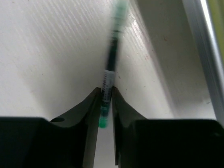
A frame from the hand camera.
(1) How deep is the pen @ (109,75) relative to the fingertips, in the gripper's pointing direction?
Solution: 0.005 m
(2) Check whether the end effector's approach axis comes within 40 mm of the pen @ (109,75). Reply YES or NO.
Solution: YES
